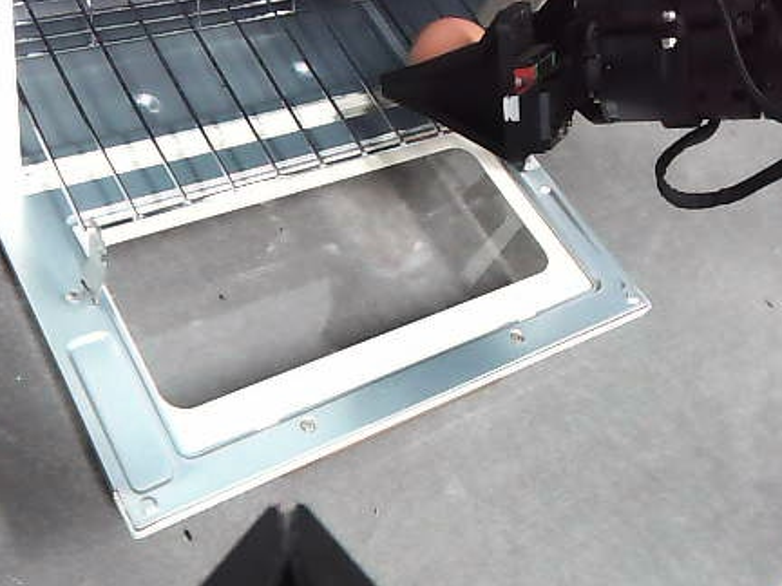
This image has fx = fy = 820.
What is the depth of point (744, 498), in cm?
43.8
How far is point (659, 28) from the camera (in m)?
0.34
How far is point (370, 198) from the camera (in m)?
0.48
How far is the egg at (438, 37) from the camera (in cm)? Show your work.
Actual size ≈ 3.6 cm
Endpoints: (412, 47), (476, 23)
Size in pixels = √((476 - 412)² + (47 - 23)²) = 68 px
Depth = focal length × actual size / size in pixels = 820 × 3.6 / 68 = 43.4 cm
